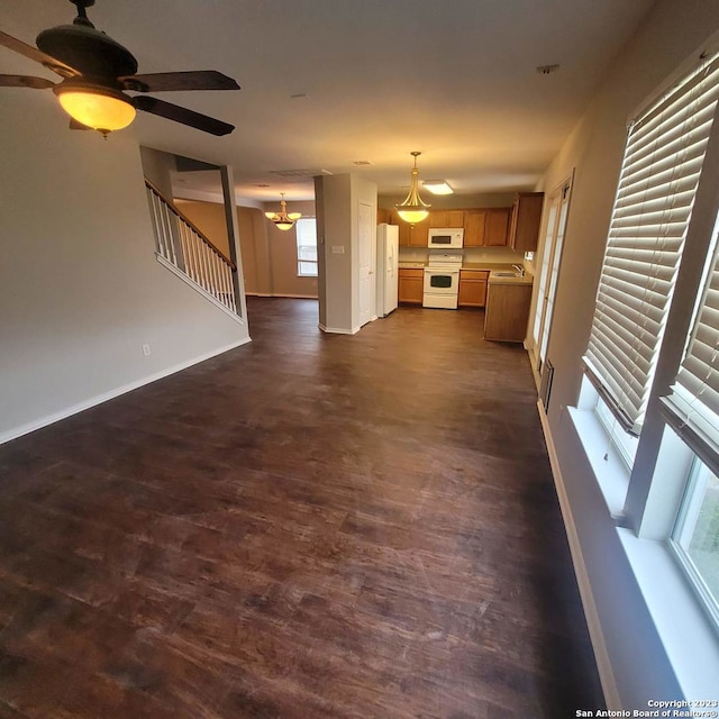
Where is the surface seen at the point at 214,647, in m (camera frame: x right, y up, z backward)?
(-0.57, -1.13, -1.44)

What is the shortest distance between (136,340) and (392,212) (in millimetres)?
6306

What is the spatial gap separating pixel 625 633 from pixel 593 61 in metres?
2.75

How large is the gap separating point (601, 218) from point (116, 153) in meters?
4.22

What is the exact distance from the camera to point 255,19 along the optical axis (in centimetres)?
175

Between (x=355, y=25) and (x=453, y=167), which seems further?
(x=453, y=167)

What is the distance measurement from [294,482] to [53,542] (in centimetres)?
130

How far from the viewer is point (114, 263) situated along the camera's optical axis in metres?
3.70

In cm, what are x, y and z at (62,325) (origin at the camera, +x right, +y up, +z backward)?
(-265, 31, -330)

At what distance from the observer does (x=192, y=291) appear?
185 inches

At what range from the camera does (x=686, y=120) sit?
1206 millimetres

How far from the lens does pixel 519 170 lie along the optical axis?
5.33m

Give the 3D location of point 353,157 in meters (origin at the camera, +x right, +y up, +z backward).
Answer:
(-0.08, 2.47, -4.52)

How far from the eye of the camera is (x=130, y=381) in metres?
4.02

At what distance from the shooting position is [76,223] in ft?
10.9

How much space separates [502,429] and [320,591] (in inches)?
81.9

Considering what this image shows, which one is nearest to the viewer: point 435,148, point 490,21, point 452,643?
point 452,643

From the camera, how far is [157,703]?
126 centimetres

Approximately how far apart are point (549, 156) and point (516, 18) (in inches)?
127

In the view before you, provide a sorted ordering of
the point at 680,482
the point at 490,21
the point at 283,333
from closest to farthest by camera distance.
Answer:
1. the point at 680,482
2. the point at 490,21
3. the point at 283,333

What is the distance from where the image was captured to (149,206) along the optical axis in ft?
13.4

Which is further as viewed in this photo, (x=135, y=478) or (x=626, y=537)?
(x=135, y=478)

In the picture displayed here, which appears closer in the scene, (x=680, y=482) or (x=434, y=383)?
(x=680, y=482)
